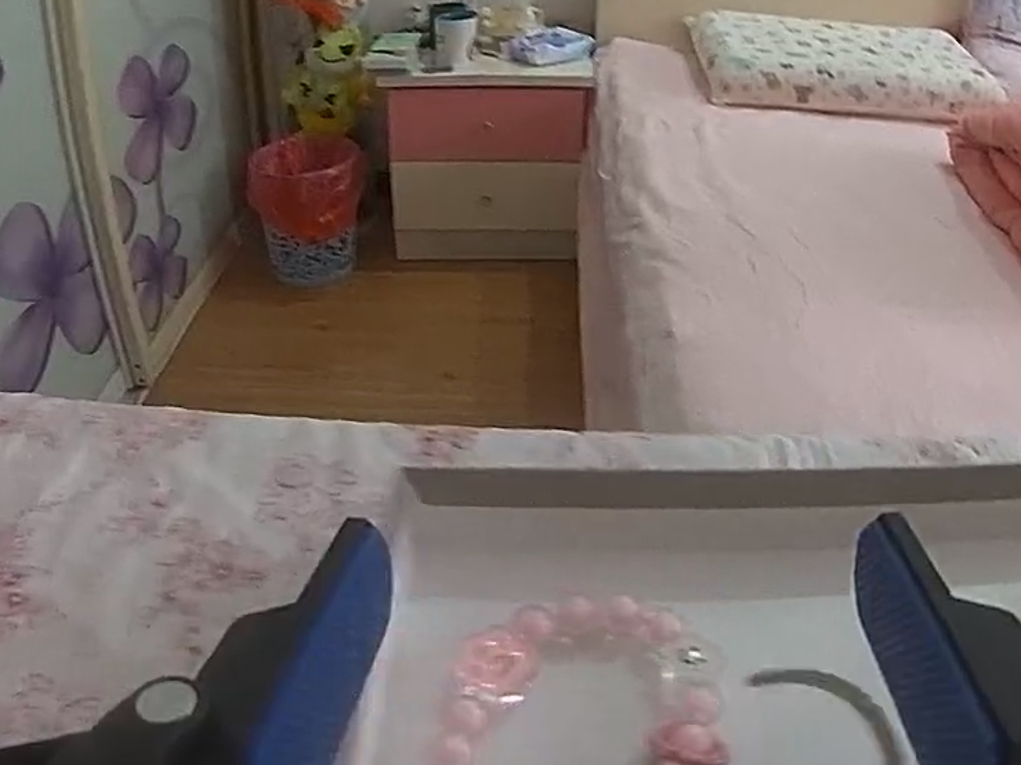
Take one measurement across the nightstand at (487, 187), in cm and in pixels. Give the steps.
Physical size ≈ 45.5 cm
Opposite edges: (487, 58), (487, 257)
Size in pixels = 257 - 58 = 199 px
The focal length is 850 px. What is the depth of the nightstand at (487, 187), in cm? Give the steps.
Depth = focal length * physical size / size in pixels = 850 * 45.5 / 199 = 194.3 cm
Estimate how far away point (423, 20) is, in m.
1.90
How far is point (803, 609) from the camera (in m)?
0.25
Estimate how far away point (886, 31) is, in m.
1.90
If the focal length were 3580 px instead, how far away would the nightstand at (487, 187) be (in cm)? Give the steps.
Depth = focal length * physical size / size in pixels = 3580 * 45.5 / 199 = 818.5 cm
